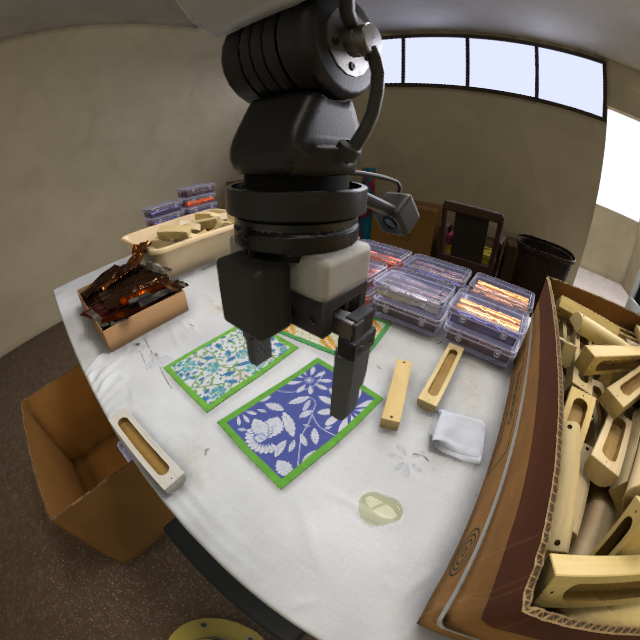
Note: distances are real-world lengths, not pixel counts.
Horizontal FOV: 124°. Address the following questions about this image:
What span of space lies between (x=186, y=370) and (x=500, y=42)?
144.29 inches

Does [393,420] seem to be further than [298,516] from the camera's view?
Yes

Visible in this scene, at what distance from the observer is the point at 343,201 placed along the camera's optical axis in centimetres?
11.3

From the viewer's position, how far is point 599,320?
0.334 meters

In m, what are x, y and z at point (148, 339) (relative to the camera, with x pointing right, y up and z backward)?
(-0.408, -0.046, -0.621)

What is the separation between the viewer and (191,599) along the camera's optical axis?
61.1cm

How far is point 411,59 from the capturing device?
223.1 cm

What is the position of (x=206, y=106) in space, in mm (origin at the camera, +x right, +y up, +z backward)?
(-1218, 2292, -2434)

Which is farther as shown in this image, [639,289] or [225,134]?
[225,134]

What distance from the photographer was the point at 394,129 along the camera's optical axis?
9.217 feet

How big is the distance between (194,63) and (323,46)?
348.9cm

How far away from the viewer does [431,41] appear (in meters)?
1.986

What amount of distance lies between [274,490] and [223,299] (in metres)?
0.314

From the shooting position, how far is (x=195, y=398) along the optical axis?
47.6 cm

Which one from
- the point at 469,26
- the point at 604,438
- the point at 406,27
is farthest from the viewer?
the point at 406,27

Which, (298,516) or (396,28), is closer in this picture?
(298,516)

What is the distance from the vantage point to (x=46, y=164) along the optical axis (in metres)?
1.441

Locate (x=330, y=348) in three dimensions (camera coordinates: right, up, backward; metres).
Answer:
(0.021, -0.058, -0.603)

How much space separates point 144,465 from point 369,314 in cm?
39.5

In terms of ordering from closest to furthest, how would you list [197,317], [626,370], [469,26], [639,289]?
[626,370] → [197,317] → [639,289] → [469,26]

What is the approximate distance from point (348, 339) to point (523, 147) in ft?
10.705

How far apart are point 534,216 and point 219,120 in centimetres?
351.8

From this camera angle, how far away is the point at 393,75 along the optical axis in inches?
96.47
